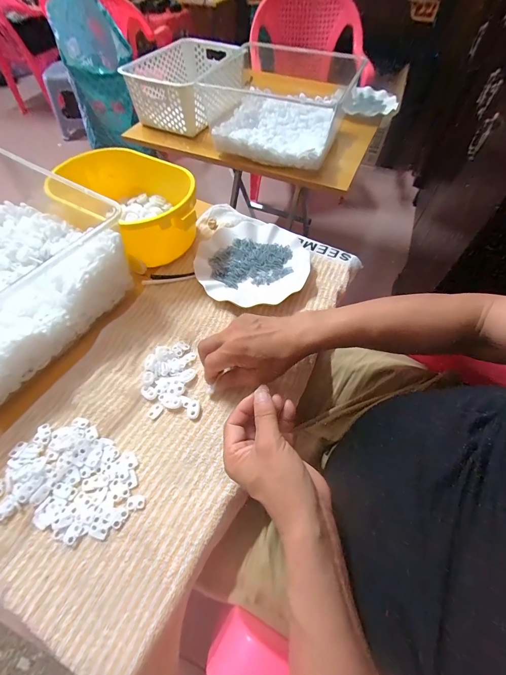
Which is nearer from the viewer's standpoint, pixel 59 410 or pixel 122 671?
pixel 122 671

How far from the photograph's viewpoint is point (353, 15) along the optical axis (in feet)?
3.801

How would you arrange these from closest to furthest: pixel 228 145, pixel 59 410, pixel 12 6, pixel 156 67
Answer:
pixel 59 410
pixel 228 145
pixel 156 67
pixel 12 6

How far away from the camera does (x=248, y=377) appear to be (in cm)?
34.6

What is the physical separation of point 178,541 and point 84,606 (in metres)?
0.093

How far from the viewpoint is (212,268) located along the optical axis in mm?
479

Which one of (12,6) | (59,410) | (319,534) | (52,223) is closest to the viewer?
(319,534)

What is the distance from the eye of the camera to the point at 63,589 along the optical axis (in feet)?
0.903

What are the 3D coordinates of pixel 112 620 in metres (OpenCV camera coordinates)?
(-0.127, 0.256, 0.264)

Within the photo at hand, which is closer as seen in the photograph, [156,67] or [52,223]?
[52,223]

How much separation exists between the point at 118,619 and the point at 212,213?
584 mm

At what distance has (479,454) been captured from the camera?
0.992 feet

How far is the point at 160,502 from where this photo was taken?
1.028 ft

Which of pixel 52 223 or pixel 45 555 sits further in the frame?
pixel 52 223

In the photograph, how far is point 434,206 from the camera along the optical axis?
3.594ft

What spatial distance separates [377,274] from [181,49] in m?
1.216

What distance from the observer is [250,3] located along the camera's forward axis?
1356mm

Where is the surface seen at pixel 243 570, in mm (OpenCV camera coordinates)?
(-11, 256, 322)

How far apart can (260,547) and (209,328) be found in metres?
0.280

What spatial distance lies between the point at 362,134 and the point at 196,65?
1.733 feet

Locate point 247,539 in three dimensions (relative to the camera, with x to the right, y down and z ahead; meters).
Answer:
(-0.007, 0.242, 0.351)

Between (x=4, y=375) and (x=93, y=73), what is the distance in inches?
46.89

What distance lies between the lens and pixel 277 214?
1.308 meters
